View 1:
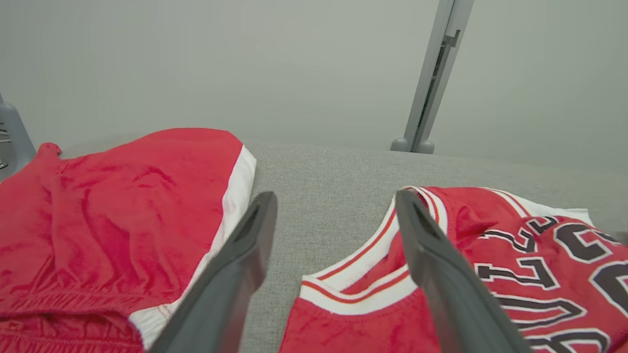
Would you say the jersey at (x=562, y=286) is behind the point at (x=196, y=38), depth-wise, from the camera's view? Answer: No.
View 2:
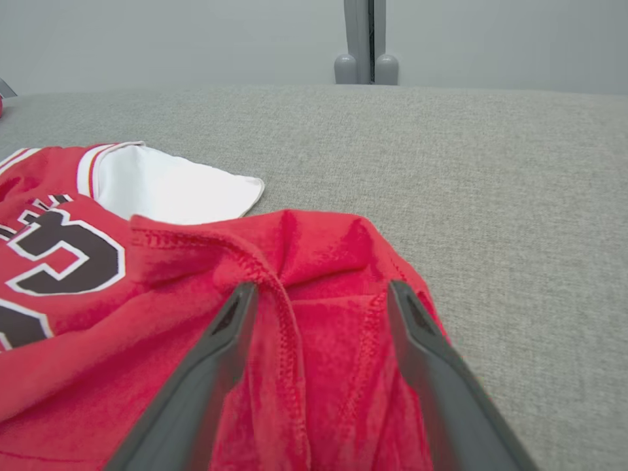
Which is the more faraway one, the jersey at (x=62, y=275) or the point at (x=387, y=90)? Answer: point at (x=387, y=90)
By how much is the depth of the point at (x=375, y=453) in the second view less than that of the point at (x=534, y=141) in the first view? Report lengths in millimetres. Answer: 616
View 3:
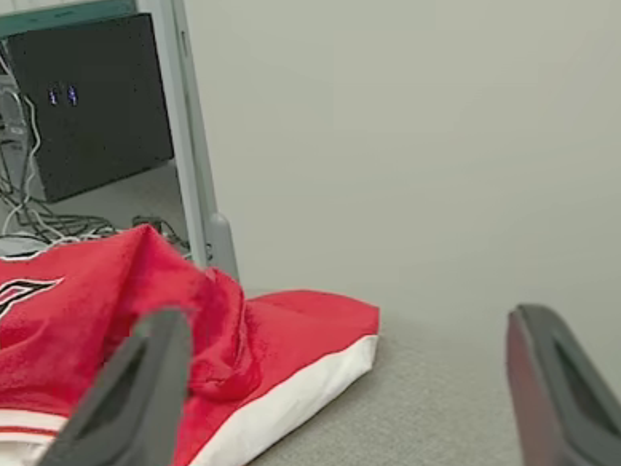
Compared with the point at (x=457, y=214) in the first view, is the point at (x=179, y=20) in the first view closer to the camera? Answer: No.
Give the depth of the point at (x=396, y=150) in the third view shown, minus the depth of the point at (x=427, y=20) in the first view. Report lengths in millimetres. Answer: 287
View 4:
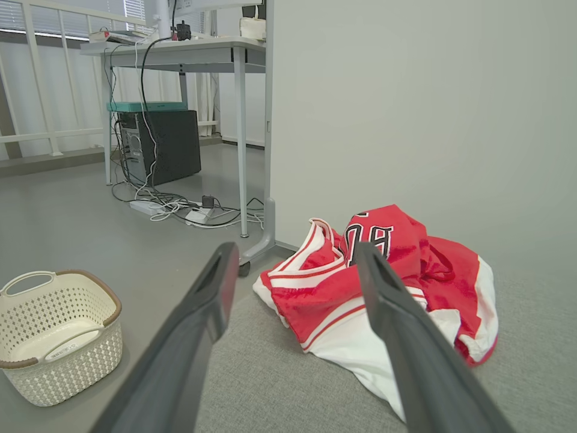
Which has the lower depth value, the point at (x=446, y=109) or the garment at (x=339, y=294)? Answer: garment at (x=339, y=294)
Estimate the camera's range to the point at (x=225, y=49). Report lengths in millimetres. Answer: 1092
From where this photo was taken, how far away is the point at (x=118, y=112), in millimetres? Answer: 1631
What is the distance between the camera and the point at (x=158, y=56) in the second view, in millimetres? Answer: 663
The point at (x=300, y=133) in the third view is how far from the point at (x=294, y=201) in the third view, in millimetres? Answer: 97
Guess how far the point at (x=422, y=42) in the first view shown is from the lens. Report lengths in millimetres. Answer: 609
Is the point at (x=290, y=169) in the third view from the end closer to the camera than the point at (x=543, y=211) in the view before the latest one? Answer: Yes.
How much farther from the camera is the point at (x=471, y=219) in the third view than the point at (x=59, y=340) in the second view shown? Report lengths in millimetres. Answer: 712
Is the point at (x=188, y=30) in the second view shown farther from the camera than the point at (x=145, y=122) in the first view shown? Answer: No.
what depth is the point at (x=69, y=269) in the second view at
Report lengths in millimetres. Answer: 137
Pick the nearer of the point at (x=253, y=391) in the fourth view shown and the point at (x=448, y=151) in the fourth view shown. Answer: point at (x=253, y=391) in the fourth view shown
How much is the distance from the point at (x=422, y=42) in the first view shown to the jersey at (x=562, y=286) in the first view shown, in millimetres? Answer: 563
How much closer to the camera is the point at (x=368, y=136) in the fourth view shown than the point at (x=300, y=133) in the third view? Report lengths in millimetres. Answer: 164
